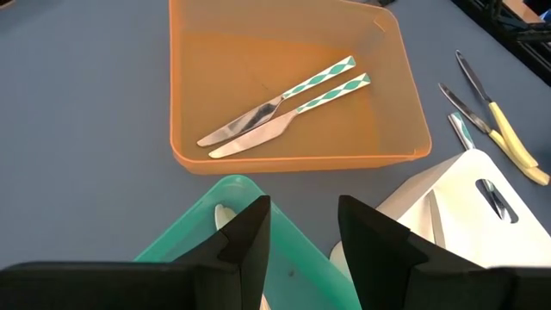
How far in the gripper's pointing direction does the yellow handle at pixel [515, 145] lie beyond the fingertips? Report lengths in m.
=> approximately 0.291 metres
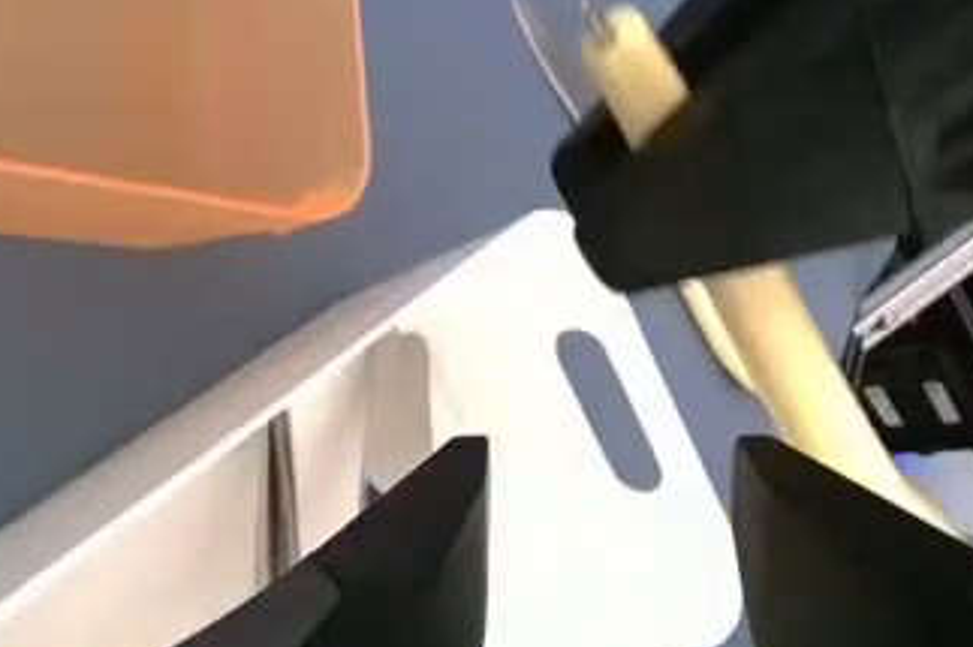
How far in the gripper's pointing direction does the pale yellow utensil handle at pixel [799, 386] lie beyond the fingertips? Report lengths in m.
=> approximately 0.024 metres
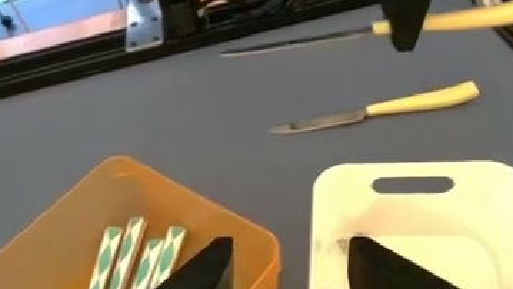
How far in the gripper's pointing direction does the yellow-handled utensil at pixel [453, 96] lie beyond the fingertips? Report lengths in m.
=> approximately 0.368 metres
